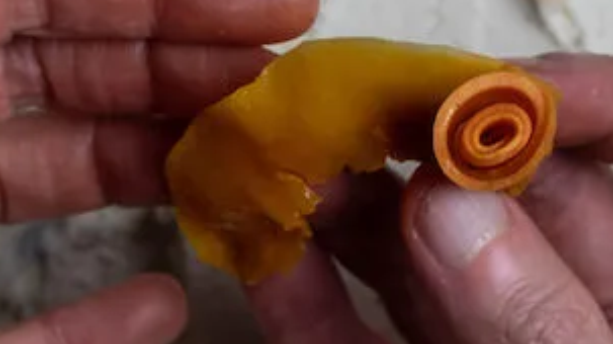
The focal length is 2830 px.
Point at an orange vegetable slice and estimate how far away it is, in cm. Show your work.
Location: (348, 130)
Endpoints: (168, 189), (547, 81)
Apparent size = √((547 − 168)² + (189 − 81)²) = 394 px
Real size ≈ 6.1 cm
Depth = focal length × real size / apparent size = 2830 × 6.1 / 394 = 43.8 cm
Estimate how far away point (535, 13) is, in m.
0.538
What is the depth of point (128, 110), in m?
0.505
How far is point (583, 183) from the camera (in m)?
0.511
